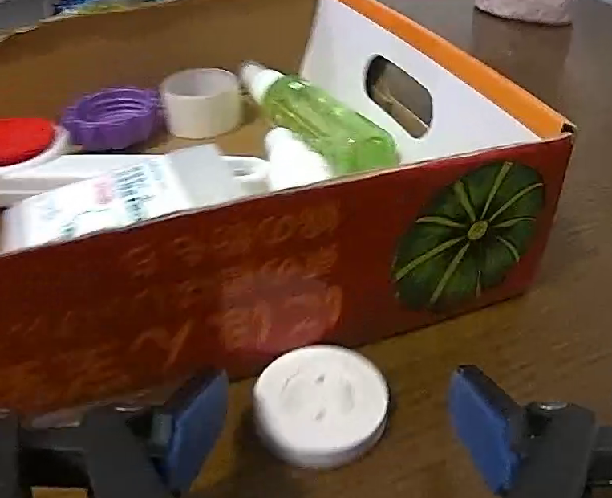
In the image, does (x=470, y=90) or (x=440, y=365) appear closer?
(x=440, y=365)

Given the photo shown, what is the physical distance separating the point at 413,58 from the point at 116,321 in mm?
184

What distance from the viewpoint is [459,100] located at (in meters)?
0.24

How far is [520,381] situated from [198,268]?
0.371 feet

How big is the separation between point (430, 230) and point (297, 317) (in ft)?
0.16

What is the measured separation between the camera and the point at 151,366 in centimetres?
17.3

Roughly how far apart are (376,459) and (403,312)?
5.2 centimetres

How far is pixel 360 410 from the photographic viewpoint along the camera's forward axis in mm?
171

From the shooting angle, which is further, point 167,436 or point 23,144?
point 23,144

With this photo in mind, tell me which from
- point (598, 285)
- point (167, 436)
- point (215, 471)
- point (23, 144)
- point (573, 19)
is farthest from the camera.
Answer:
point (573, 19)

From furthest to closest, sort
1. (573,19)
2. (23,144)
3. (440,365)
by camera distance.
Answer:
(573,19) → (23,144) → (440,365)

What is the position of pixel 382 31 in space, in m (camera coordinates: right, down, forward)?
(0.038, -0.111, 0.291)

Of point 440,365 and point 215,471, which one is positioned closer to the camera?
point 215,471

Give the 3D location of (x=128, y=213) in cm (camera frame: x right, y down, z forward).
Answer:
(-5.8, -1.1, 18.9)

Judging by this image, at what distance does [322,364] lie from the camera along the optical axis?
0.18 m

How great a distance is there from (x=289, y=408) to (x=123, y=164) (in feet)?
0.48

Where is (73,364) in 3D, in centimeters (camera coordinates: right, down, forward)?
(-6.7, 3.3, 16.1)

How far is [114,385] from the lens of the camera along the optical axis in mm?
172

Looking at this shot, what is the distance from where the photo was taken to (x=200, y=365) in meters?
0.18

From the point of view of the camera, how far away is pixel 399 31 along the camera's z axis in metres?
0.28

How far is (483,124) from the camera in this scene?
0.731 ft

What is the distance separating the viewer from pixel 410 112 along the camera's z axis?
0.28m

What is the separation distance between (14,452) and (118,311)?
0.08 metres
